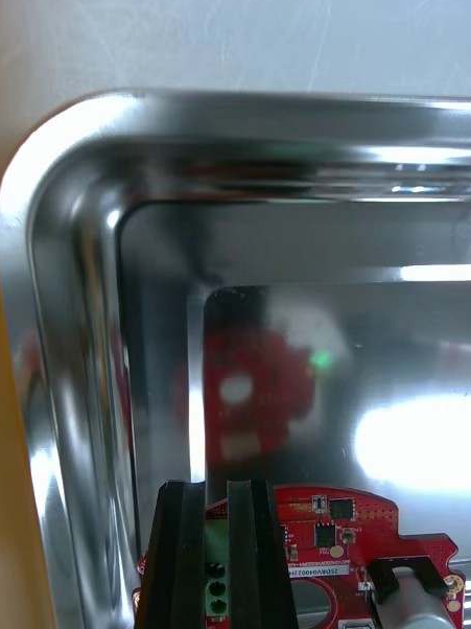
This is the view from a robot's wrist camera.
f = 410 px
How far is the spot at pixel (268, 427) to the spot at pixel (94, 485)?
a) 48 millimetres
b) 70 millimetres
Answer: b
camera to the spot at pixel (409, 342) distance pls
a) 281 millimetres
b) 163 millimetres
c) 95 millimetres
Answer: b
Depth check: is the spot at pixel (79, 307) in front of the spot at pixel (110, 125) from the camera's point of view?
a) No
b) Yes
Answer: a
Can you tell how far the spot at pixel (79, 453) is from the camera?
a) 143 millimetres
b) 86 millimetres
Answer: a
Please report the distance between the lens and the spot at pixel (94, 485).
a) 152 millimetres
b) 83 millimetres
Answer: a
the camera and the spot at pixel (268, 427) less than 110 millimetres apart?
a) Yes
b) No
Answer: b
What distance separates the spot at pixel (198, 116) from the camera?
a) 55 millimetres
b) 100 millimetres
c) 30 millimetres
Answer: b
